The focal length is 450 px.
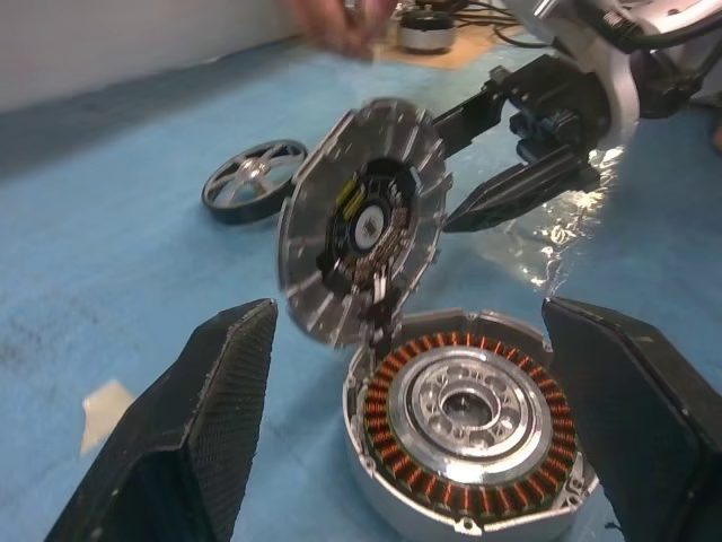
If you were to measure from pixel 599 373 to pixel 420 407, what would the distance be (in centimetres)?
9.1

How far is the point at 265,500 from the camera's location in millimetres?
166

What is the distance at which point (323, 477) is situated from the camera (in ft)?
0.57

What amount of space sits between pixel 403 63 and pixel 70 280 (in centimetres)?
53.7

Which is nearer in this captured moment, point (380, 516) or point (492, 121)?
point (380, 516)

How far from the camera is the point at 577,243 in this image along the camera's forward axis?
0.925 ft

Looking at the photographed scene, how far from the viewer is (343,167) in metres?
0.14

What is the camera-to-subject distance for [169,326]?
0.24m

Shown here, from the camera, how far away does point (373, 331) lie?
180mm

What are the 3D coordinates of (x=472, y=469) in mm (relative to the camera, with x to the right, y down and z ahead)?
(36, 64, 146)

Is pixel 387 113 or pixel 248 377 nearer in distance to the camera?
pixel 248 377

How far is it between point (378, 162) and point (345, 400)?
0.282ft

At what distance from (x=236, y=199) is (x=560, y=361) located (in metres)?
0.27

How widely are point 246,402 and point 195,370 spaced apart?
0.02 metres

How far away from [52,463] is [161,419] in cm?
16.6

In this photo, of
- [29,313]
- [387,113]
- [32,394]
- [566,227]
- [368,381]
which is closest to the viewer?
[387,113]

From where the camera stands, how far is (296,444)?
0.603ft

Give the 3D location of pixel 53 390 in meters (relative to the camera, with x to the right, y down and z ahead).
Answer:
(-0.148, 0.055, 0.210)

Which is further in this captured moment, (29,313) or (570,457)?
(29,313)

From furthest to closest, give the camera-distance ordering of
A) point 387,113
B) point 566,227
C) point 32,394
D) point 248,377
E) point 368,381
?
point 566,227
point 32,394
point 368,381
point 387,113
point 248,377

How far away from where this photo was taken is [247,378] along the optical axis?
3.28 inches

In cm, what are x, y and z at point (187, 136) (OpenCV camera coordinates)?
(-17.9, -14.3, 45.2)

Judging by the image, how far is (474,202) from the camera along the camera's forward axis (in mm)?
226
